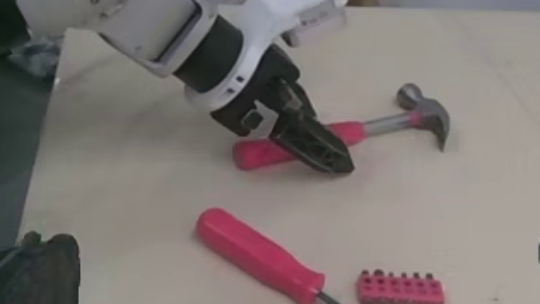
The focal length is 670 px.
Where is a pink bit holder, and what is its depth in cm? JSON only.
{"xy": [380, 289], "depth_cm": 37.5}
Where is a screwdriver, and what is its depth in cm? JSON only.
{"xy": [221, 229], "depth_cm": 39.2}
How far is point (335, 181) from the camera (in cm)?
45.6
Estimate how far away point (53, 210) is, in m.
0.415
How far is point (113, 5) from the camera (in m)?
0.370
